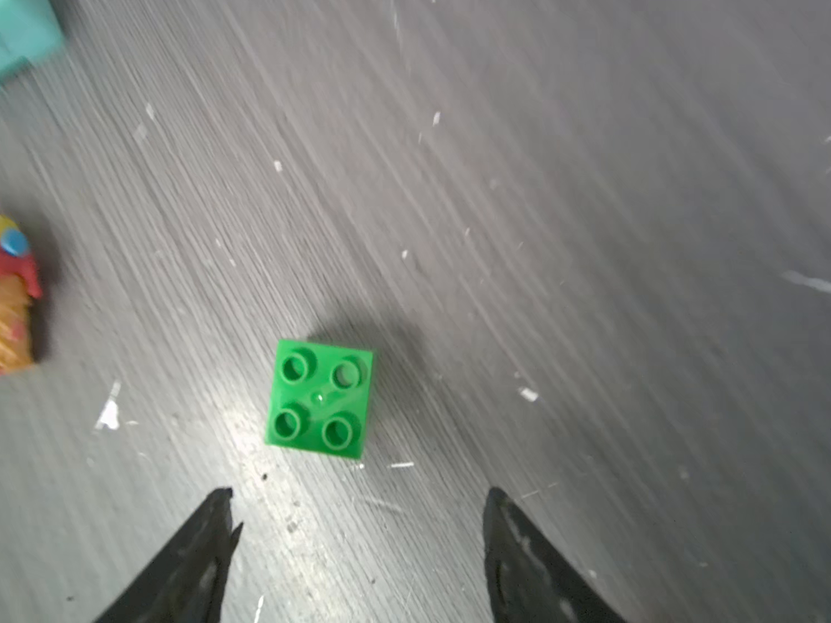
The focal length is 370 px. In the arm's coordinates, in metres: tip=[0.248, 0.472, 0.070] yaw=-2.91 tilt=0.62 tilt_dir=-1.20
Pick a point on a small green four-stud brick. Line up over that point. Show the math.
Small green four-stud brick: at (319, 399)
Spot straight below the gripper: (379, 450)
Offset right in the image ~ -0.016 m
Offset up in the image ~ 0.023 m
Image right, in the arm's axes = (cos(yaw), sin(yaw)) = (cos(-2.91), sin(-2.91)) = (-0.973, -0.230)
Image up, in the arm's axes = (-sin(yaw), cos(yaw)) = (0.230, -0.973)
Move = offset right * image right + offset up * image up = -0.016 * (-0.973, -0.230) + 0.023 * (0.230, -0.973) = (0.021, -0.019) m
New position = tip + move = (0.248, 0.472) + (0.021, -0.019) = (0.269, 0.453) m
Distance to move = sqrt(0.021**2 + (-0.019)**2) = 0.028 m
Lined up to begin with (within 0.02 m)? 0.028 >= 0.02, so no
